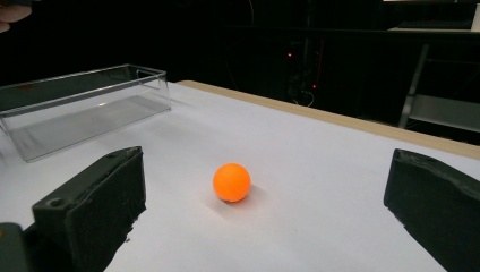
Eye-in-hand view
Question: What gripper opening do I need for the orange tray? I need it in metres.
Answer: I can't spot any orange tray.

